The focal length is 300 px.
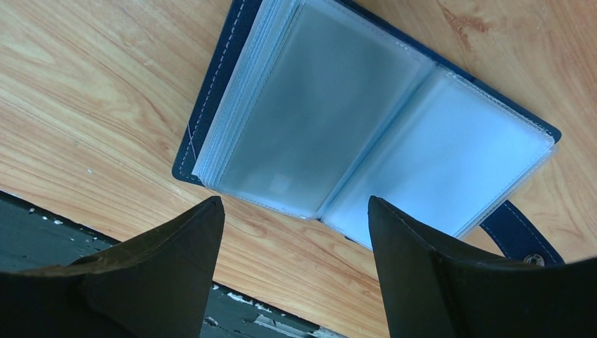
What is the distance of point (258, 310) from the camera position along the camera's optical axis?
8.90 inches

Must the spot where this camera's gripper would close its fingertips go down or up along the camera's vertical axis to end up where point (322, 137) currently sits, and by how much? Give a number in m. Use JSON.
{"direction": "up", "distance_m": 0.031}

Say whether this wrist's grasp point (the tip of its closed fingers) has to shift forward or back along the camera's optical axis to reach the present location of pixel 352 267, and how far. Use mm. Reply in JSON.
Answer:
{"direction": "forward", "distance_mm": 59}

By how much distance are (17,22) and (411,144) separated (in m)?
0.164

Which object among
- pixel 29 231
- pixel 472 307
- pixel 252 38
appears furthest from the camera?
pixel 29 231

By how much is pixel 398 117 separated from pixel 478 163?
0.045 metres

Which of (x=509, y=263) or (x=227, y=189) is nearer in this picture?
(x=509, y=263)

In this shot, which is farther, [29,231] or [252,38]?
[29,231]

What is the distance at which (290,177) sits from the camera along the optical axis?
14.4 cm

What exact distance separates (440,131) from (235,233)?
0.407ft

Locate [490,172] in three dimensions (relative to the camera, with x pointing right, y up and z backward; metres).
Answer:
(0.091, -0.002, -0.141)

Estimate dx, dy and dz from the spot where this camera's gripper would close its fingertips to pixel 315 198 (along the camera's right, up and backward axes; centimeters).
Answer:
(1.6, 0.2, -0.3)

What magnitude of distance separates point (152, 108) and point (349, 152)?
0.091 meters

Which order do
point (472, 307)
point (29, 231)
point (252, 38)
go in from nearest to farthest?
point (472, 307) < point (252, 38) < point (29, 231)

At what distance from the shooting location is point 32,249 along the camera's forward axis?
17.3 centimetres

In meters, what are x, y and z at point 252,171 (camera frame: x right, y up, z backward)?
(-0.020, -0.002, -0.140)

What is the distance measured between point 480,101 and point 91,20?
0.521 ft

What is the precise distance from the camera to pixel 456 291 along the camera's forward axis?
0.066 metres

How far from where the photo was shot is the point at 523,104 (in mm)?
147

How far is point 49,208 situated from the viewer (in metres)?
0.160

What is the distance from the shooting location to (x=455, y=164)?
14.0 centimetres

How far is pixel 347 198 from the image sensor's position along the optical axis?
15.5 centimetres

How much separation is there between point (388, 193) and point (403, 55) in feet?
0.217

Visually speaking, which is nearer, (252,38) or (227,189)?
(252,38)

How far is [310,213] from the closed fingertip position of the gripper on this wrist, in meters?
0.017

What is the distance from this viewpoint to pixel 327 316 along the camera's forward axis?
24.2cm

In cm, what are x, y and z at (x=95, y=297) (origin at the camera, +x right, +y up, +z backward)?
(-3.7, -2.4, -5.6)
